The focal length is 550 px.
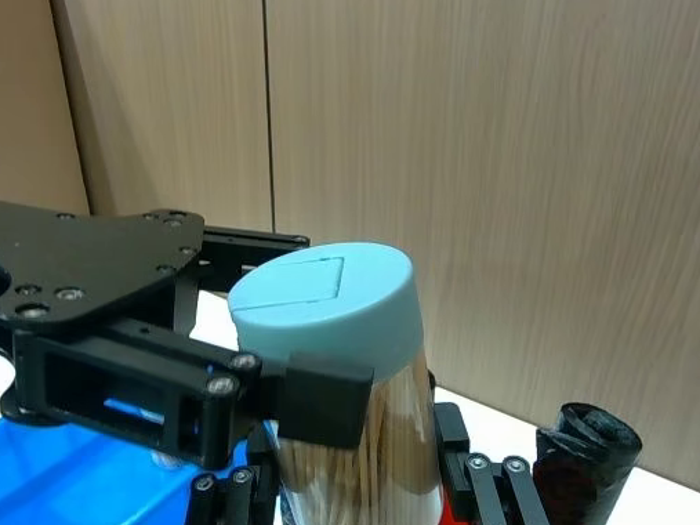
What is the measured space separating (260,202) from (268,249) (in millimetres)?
512

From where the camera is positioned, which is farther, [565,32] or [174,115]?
[174,115]

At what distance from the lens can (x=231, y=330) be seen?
71.2 centimetres

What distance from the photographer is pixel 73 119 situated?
0.850 m

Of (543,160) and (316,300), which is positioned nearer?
(316,300)

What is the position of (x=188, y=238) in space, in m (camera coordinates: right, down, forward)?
(-0.047, -0.007, 0.158)

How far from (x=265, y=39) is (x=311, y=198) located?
18.1cm

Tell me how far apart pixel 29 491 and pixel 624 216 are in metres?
0.549

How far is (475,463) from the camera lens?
138 mm

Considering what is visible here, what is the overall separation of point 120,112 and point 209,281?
2.295ft

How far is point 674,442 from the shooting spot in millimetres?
483

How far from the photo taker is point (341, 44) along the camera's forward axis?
54.0cm

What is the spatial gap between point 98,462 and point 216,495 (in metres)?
0.429

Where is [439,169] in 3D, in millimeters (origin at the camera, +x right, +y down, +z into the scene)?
(86, -90, 525)

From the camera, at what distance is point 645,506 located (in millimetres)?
470

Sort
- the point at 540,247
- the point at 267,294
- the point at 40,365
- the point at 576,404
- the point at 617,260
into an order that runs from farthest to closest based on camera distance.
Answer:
the point at 540,247, the point at 617,260, the point at 576,404, the point at 267,294, the point at 40,365

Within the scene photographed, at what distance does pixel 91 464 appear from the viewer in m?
0.491

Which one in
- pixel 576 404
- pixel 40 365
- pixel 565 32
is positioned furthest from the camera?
pixel 565 32

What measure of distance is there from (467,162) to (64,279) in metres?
0.435

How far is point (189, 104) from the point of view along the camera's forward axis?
2.272ft

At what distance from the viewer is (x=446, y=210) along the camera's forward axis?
536 millimetres

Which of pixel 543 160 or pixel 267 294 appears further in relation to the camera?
pixel 543 160

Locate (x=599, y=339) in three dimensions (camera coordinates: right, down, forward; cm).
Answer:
(22.5, 6.9, 49.1)
